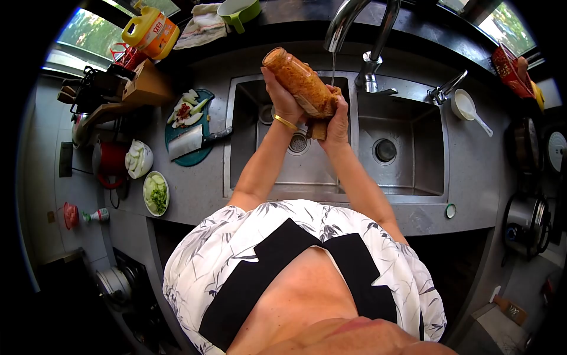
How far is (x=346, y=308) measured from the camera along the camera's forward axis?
0.15 metres

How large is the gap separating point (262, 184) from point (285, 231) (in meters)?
0.16

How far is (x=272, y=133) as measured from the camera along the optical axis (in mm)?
336

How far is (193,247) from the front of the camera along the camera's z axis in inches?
7.68

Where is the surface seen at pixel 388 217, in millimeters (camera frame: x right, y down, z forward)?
(193, 57, 344)

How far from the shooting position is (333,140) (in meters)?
0.35

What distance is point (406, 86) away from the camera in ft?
1.52

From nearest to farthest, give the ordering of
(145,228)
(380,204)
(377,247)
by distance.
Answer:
1. (377,247)
2. (380,204)
3. (145,228)

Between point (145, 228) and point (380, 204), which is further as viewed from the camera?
point (145, 228)

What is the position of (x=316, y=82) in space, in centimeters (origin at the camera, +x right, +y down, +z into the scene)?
(3.7, -18.8, 28.1)

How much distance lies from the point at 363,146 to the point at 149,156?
0.86 metres

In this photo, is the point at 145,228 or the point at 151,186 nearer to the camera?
the point at 151,186

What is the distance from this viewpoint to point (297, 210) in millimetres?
296

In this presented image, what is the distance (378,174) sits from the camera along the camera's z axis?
2.318 ft

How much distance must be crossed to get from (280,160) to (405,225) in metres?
0.43

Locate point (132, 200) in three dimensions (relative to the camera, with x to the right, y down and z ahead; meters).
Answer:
(-0.773, 0.051, 0.600)

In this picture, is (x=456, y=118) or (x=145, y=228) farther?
(x=145, y=228)

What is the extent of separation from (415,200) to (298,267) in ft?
1.57

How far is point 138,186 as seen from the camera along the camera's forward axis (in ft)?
1.93

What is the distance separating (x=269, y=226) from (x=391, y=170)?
0.64 meters

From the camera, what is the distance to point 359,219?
11.40 inches

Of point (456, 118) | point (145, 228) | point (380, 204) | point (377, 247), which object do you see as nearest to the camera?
point (377, 247)

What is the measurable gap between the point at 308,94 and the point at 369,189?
0.22 meters
